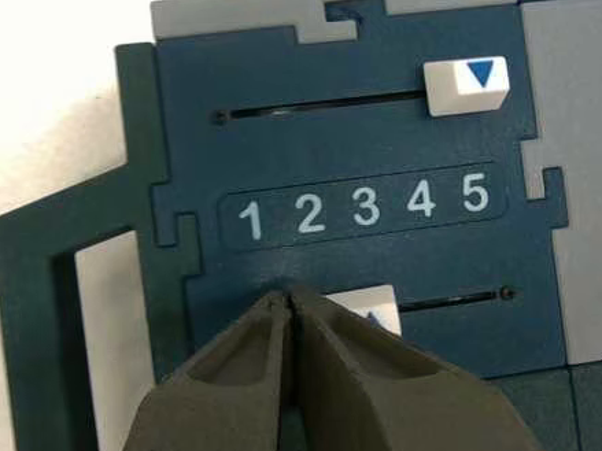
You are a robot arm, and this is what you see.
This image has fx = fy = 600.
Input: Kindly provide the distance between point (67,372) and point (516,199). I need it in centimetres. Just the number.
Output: 12.6
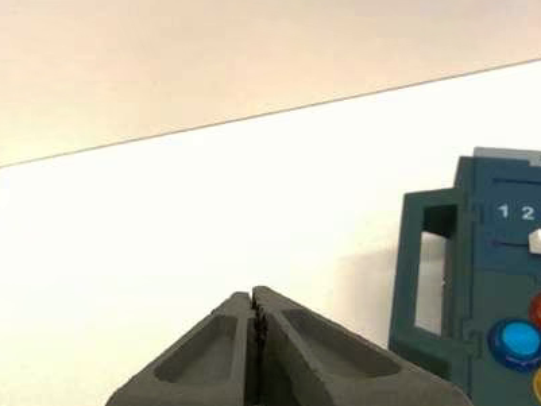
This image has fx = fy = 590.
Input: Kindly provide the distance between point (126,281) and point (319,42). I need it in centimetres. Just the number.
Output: 29.1
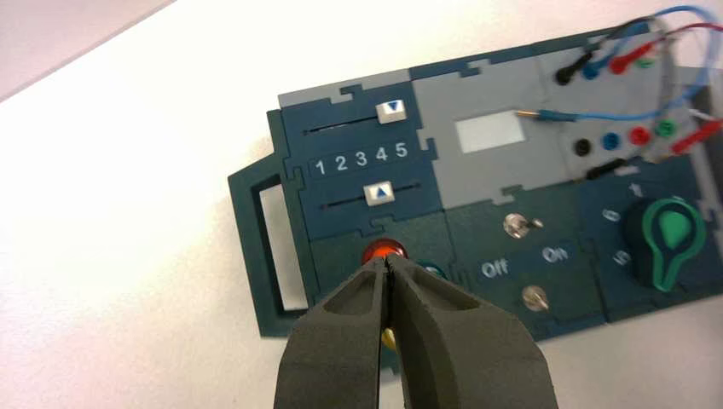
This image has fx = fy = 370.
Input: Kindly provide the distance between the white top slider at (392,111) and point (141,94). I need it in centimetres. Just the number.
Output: 25.6
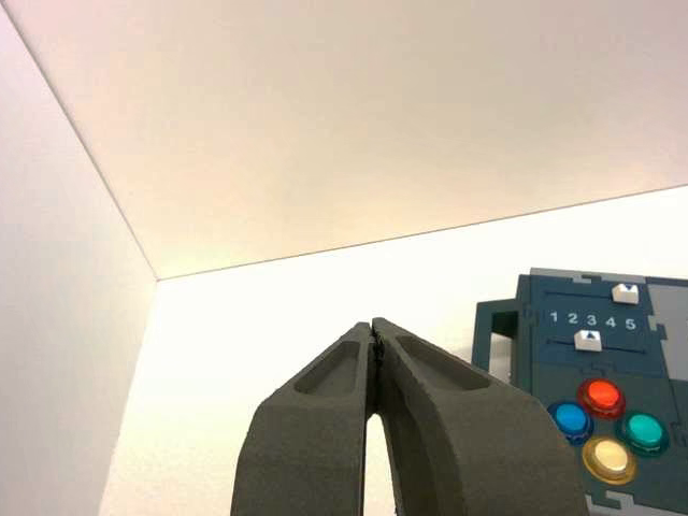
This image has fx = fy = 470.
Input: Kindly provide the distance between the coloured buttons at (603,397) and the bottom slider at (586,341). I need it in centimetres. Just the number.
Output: 4.8
